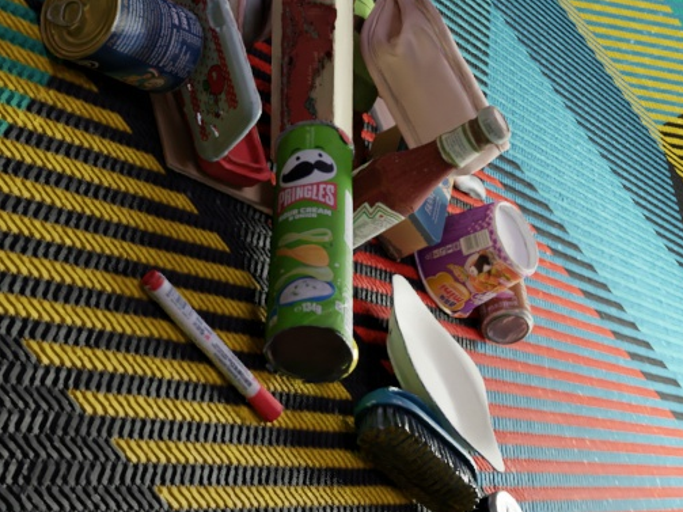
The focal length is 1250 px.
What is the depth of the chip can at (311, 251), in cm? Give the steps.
Opposite edges: (311, 122), (311, 382)
True size parallel to the image plane ≈ 21.4 cm
Size in pixels = 382 - 122 = 260 px
Distance = focal length × true size / size in pixels = 1250 × 21.4 / 260 = 102.9 cm
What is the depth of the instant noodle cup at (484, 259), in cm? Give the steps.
Opposite edges: (425, 289), (528, 223)
True size parallel to the image plane ≈ 13.0 cm
Size in pixels = √((528 - 425)² + (289 - 223)²) = 122 px
Distance = focal length × true size / size in pixels = 1250 × 13.0 / 122 = 133.2 cm
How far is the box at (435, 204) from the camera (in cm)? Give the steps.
Opposite edges: (392, 126), (399, 260)
True size parallel to the image plane ≈ 14.1 cm
Size in pixels = √((399 - 392)² + (260 - 126)²) = 134 px
Distance = focal length × true size / size in pixels = 1250 × 14.1 / 134 = 131.5 cm
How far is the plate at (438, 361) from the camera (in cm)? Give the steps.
Opposite edges: (394, 275), (501, 471)
True size parallel to the image plane ≈ 20.4 cm
Size in pixels = √((501 - 394)² + (471 - 275)²) = 223 px
Distance = focal length × true size / size in pixels = 1250 × 20.4 / 223 = 114.3 cm
